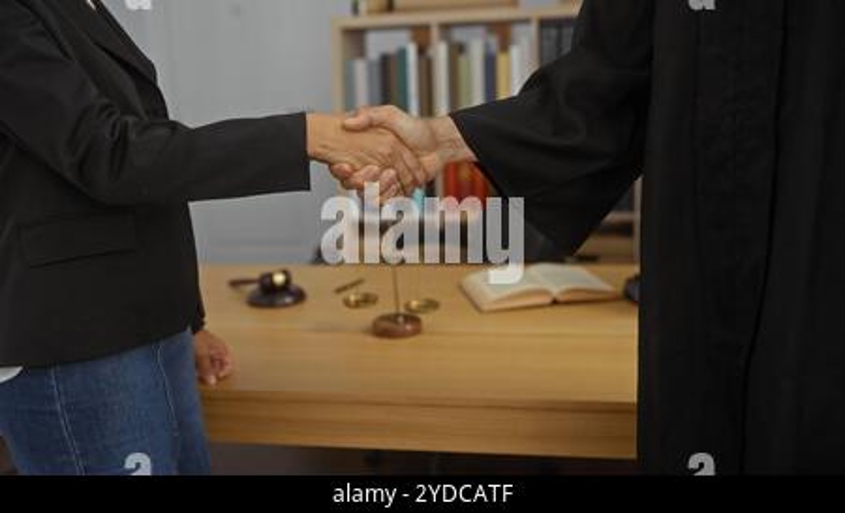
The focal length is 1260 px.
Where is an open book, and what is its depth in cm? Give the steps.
Pixel: (537, 288)
Edges: (464, 292), (618, 292)
Span in the image = 618 − 464 = 154 px
Real span ≈ 38.0 cm
Depth = focal length × real span / span in the image = 1260 × 38.0 / 154 = 310.9 cm
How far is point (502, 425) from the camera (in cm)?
257.8
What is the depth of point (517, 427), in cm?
257.7
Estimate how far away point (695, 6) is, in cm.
218.2
